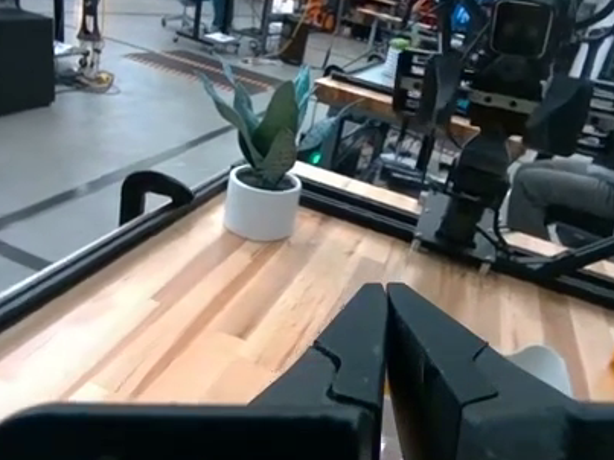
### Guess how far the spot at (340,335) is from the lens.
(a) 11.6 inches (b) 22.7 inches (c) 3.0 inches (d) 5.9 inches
(c)

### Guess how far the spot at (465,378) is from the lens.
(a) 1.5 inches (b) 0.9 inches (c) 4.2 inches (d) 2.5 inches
(d)

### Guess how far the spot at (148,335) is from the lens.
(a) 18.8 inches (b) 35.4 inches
(a)

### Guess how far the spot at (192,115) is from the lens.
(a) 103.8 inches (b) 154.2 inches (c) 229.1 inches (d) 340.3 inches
(b)

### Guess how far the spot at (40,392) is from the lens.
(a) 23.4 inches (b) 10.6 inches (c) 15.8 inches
(c)

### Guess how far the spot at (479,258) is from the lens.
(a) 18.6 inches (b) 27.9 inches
(b)

